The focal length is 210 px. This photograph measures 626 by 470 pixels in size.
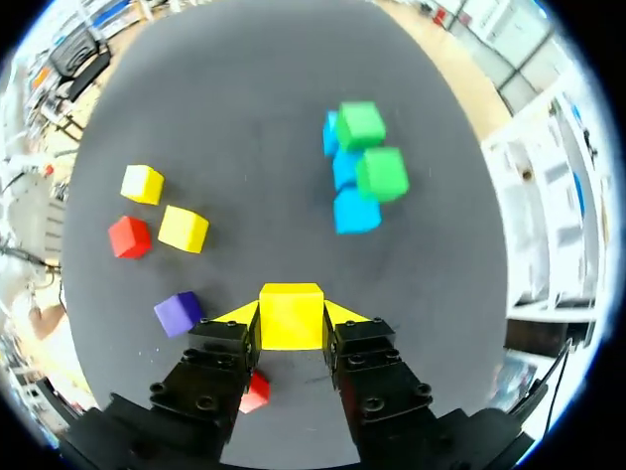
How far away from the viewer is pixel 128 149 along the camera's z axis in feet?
0.556

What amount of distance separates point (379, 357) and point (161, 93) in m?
0.358

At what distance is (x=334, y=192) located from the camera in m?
0.192

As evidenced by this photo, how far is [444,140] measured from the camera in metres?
0.223

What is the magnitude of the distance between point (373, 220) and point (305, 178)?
0.074m

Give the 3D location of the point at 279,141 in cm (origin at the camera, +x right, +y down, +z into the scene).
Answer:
(-3.3, -9.3, 19.2)

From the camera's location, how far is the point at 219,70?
0.198m

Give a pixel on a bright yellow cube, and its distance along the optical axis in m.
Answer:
(291, 317), 0.095 m

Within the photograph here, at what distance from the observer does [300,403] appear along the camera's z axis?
160 millimetres

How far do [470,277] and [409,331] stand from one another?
0.351ft

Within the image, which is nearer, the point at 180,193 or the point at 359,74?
the point at 180,193

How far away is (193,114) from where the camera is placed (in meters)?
0.185

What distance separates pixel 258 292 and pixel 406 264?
0.142m

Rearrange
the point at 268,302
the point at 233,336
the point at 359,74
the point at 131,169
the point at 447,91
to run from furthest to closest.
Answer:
1. the point at 447,91
2. the point at 359,74
3. the point at 131,169
4. the point at 268,302
5. the point at 233,336

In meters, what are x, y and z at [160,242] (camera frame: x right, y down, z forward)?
(-0.148, 0.009, 0.165)

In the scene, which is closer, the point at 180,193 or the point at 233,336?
the point at 233,336

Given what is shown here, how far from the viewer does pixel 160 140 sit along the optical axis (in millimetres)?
177

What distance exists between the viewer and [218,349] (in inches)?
2.62
